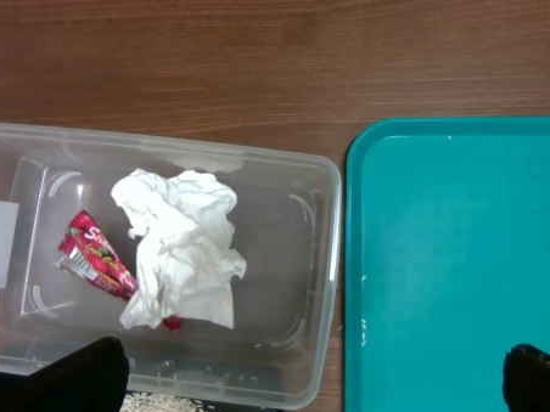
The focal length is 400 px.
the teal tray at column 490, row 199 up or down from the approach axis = down
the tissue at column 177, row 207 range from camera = 35.0 cm
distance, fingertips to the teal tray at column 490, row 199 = 34.1 cm
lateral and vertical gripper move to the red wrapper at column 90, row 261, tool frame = left by 20.4 cm, down by 11.7 cm
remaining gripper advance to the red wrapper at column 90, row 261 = 22.9 cm
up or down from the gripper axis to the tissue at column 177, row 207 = down
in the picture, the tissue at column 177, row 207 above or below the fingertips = above
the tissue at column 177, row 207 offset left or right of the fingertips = left by 12.5 cm
